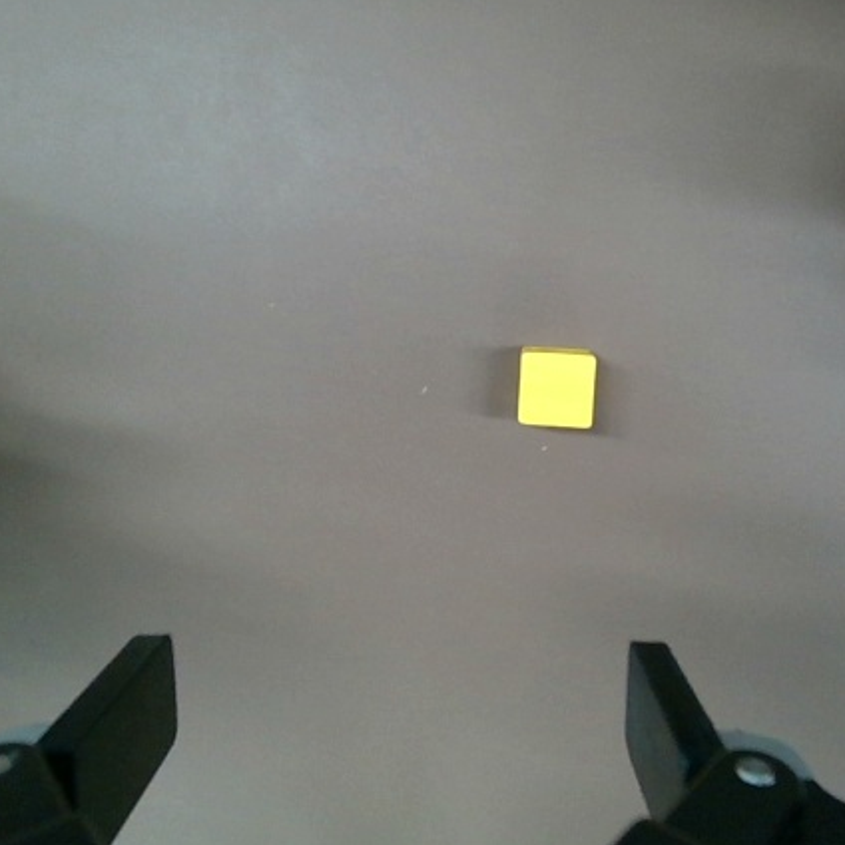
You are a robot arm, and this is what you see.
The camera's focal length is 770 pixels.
(1) need to line up on the yellow block near 559,375, how much each way
(Unit: centimetres) Round it. Tell me briefly.
Solution: Slide 8 centimeters to the right and 2 centimeters up.
(2) From the tips of the fingers, how far forward along the approach axis is the yellow block near 559,375 (centimetres)? Round it. Tell me briefly.
Solution: That'd be 36 centimeters.
